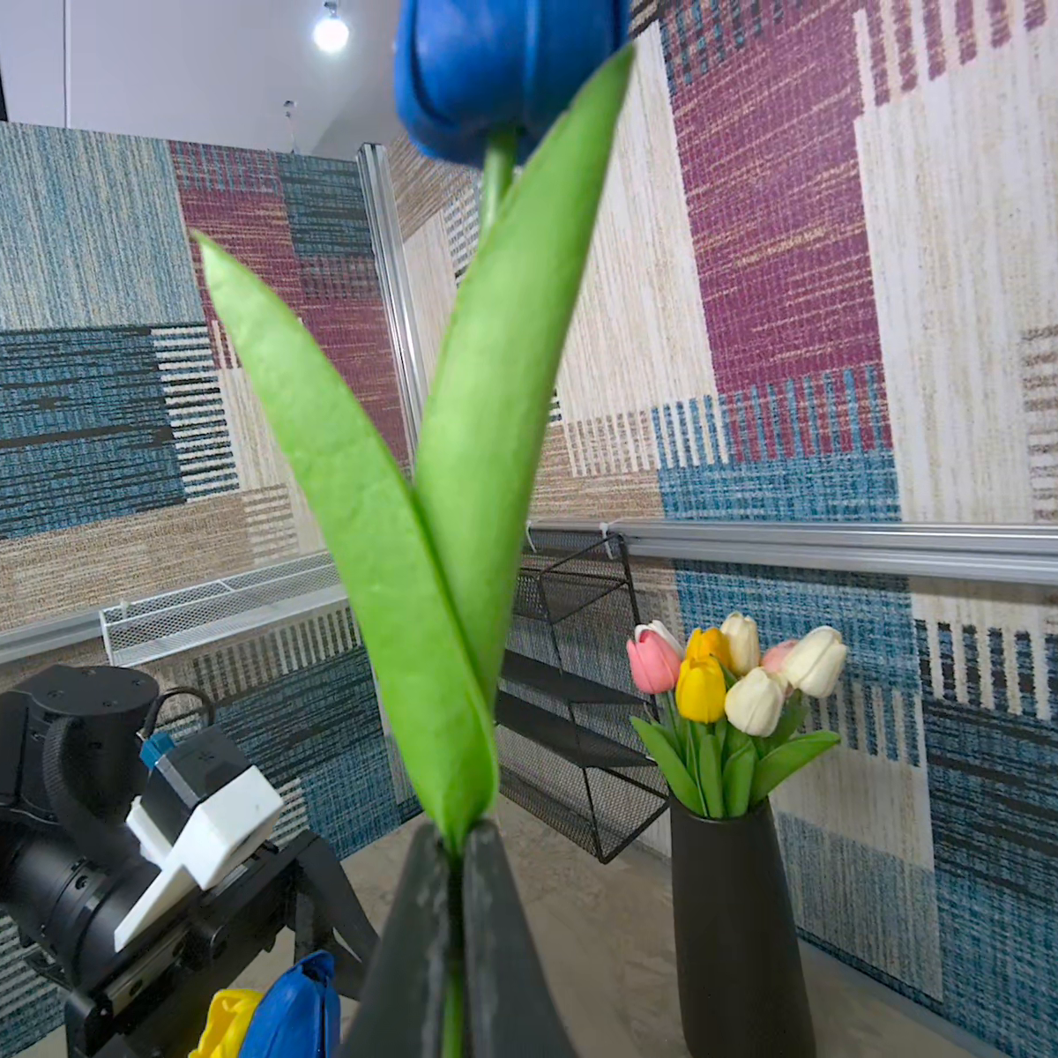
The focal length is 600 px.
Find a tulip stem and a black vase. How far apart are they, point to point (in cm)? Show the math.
Tulip stem: pixel (501, 145), depth ≈ 8.7 cm
Black vase: pixel (736, 935), depth ≈ 43.9 cm
Offset across the image ≈ 39.2 cm
Depth offset = 43.9 - 8.7 = 35.2 cm
Straight-line distance = √(offset across the image² + depth offset²) = √(39.2² + 35.2²) = 52.7 cm
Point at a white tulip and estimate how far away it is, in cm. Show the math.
Pixel: (812, 666)
Edge pixels: (801, 689), (833, 629)
Apparent span = √((833 - 801)² + (689 - 629)²) = 68 px
True span ≈ 4.3 cm
Distance from the camera = focal length · true span / apparent span = 600 · 4.3 / 68 = 37.9 cm
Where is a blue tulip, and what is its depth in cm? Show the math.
Pixel: (495, 63)
Edge pixels: (395, 83), (583, 83)
Apparent span = 583 - 395 = 188 px
True span ≈ 2.7 cm
Distance from the camera = focal length · true span / apparent span = 600 · 2.7 / 188 = 8.6 cm
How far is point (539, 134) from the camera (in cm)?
8.6
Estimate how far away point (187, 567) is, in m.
0.785
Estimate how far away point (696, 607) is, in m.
0.632
